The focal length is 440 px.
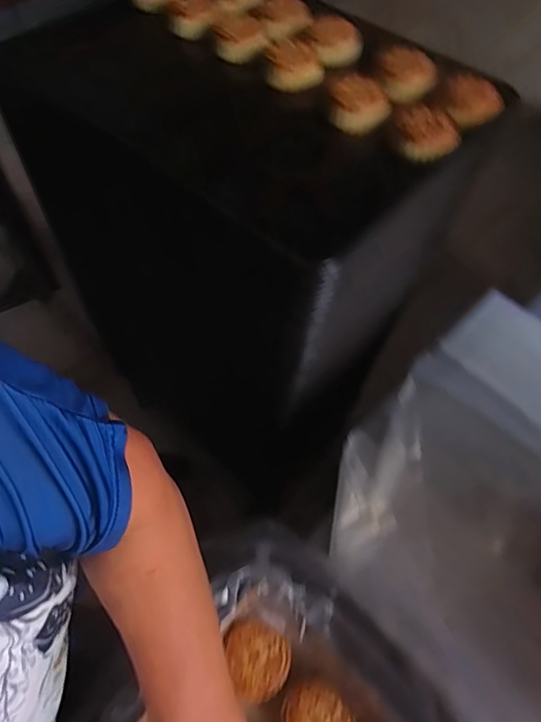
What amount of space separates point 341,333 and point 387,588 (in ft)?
1.640

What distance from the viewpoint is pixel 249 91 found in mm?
607

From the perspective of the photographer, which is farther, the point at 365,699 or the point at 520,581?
the point at 520,581

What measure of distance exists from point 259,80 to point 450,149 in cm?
28.4

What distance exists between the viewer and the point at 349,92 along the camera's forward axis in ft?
1.680

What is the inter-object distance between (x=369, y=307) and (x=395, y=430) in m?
0.304

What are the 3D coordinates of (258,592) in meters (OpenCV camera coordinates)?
(-0.013, 0.244, 0.463)

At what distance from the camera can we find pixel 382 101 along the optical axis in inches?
20.54

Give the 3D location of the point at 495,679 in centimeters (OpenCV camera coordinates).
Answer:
(24.4, 34.6, 47.7)

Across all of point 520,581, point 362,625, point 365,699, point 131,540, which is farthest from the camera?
point 520,581

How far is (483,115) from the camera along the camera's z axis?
0.510 metres

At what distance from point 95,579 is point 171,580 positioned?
0.049 m

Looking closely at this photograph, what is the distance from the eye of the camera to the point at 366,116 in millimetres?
519

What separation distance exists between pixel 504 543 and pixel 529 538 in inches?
1.38

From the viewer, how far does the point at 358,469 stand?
601 mm

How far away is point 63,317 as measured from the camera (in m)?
1.640

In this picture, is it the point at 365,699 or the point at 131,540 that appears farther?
the point at 365,699

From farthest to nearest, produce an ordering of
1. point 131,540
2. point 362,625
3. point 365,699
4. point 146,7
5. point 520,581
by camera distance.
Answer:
point 146,7
point 520,581
point 362,625
point 365,699
point 131,540

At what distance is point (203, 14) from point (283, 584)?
74.2 cm

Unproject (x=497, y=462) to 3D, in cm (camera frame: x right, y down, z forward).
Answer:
(32.7, 14.7, 63.5)

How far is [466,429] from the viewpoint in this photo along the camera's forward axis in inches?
25.89

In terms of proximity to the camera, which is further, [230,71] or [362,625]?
[230,71]

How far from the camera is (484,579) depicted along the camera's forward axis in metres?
0.557
